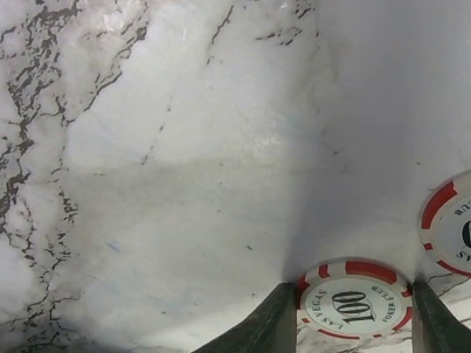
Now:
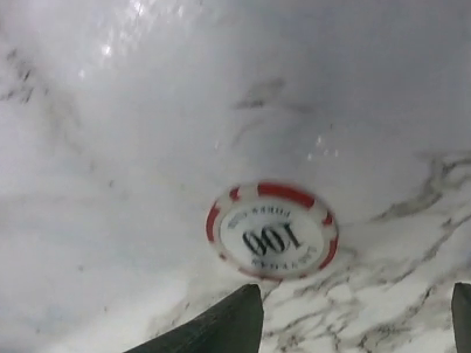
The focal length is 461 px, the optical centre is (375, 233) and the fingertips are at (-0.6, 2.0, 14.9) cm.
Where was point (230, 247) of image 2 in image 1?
[443, 235]
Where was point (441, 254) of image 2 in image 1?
out of view
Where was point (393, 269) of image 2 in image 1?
out of view
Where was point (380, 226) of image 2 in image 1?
out of view
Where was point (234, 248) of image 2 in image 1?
[447, 237]
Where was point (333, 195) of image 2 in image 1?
out of view
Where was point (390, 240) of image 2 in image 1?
out of view
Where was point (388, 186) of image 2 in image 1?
out of view
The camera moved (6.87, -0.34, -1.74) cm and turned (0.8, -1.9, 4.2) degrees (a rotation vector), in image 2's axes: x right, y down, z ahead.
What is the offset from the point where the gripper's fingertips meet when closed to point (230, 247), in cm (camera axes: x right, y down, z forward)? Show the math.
In image 1: (443, 235)
Lens distortion: small
Without the rotation = (443, 235) rotated by (-0.8, 1.9, -4.2) degrees = (459, 236)
Shift in x = 459 − 230 = 229 px
Pixels from centre = 459 − 375 = 84 px
Depth = (focal length × move right − pixels from centre × move ahead) / shift = (461 × 6.87 − 84 × (-1.74)) / 229 = (3167.07 − (-146.16)) / 229 = 3313.23 / 229 = 14.5 cm
Right of the camera = (x − centre x) × depth / focal length = (230 − 375) × 14.5 / 461 = -4.6 cm
Down from the camera = (y − centre y) × depth / focal length = (247 − 233) × 14.5 / 461 = 0.4 cm
Offset = (right, down, depth) − fingertips = (-4.6, 0.4, 14.5) − (-0.6, 2.0, 14.9) = (-4.0, -1.6, -0.4) cm
If I closed now, would that point be between the fingertips? maybe
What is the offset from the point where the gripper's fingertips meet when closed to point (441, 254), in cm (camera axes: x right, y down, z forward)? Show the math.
In image 1: out of view, so can't triangulate
Depth ≈ 14.9 cm
Right of the camera = (x − centre x) × depth / focal length = (441 − 375) × 14.9 / 461 = 2.1 cm
Down from the camera = (y − centre y) × depth / focal length = (254 − 233) × 14.9 / 461 = 0.7 cm
Offset = (right, down, depth) − fingertips = (2.1, 0.7, 14.9) − (-0.6, 2.0, 14.9) = (2.7, -1.3, 0.0) cm
If I closed now, would that point be between the fingertips? maybe
